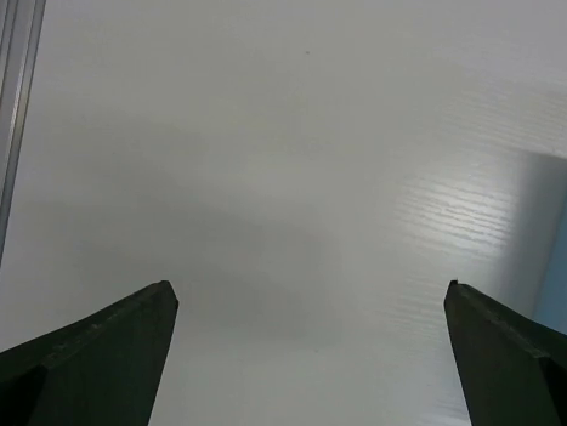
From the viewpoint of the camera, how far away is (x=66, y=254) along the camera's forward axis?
0.307 m

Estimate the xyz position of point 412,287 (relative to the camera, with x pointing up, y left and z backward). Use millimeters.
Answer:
(-45, -79, -284)

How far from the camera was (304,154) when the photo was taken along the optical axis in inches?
11.37

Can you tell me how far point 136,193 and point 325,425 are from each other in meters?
0.186

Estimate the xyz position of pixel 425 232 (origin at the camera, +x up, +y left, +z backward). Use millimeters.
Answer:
(-12, -87, -282)

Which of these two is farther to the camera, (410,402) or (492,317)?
(410,402)

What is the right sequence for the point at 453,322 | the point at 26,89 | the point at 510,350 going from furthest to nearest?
1. the point at 26,89
2. the point at 453,322
3. the point at 510,350

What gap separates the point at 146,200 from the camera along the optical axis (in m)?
0.300

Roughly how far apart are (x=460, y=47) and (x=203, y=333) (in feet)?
0.766

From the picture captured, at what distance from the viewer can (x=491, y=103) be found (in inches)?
10.87

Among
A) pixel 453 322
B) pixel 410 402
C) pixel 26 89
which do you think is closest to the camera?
pixel 453 322

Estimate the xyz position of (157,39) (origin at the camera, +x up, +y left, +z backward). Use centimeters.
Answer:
(10.4, 7.5, -29.6)

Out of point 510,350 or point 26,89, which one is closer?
point 510,350

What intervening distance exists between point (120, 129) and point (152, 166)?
30mm

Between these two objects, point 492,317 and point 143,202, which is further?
point 143,202

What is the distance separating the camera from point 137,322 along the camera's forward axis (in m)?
0.125

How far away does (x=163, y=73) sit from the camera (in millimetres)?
296

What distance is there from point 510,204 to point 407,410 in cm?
14.3

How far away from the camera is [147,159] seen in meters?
0.299

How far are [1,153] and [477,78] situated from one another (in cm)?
29.4

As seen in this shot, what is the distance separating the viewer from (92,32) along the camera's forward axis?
300 millimetres

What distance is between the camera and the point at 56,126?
0.305 m

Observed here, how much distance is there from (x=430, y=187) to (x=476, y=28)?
0.321ft
